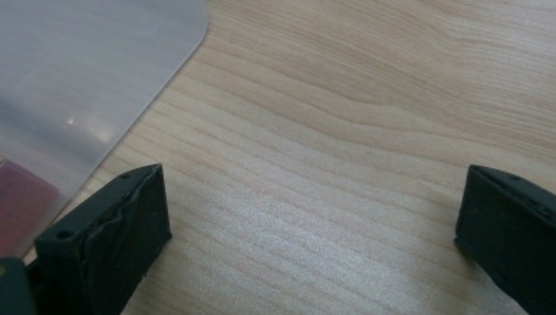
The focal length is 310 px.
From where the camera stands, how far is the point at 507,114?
11.7cm

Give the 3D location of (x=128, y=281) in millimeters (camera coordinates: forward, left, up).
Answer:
(69, 33, -28)

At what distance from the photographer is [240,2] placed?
147mm

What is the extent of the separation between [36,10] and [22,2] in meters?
0.01

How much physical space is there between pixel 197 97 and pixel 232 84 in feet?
0.05

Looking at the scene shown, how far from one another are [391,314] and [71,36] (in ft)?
0.54

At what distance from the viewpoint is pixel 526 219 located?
0.07 metres

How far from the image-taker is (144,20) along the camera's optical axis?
5.53 inches

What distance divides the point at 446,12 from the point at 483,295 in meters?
0.12

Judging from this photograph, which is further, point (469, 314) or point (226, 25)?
point (226, 25)

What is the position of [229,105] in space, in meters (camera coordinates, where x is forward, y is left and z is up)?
(0.120, 0.019, 0.020)

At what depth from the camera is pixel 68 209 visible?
10.1 cm

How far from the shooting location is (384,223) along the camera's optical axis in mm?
99

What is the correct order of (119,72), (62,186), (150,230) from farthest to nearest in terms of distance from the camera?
(119,72)
(62,186)
(150,230)

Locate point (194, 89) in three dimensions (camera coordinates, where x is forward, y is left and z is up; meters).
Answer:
(0.123, 0.033, 0.027)

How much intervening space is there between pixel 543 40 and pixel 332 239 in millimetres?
130

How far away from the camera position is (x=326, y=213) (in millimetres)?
101

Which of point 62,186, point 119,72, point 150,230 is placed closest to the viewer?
point 150,230

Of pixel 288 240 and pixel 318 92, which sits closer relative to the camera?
pixel 288 240

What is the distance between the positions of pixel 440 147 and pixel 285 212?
0.06 meters

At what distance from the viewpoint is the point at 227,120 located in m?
0.12

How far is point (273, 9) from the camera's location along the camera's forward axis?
0.14 metres

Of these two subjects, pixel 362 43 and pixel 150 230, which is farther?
pixel 362 43
